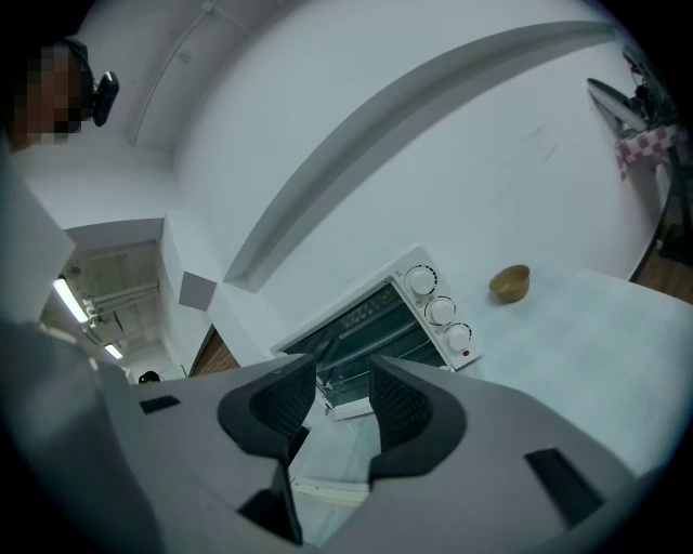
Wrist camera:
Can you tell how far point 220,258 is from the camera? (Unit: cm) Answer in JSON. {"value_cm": 83.5}
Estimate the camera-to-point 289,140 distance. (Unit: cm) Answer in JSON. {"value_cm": 52.7}
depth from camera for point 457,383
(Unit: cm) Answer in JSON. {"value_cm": 6.0}
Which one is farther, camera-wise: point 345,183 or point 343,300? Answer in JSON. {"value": "point 345,183"}
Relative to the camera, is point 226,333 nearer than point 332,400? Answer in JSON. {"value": false}
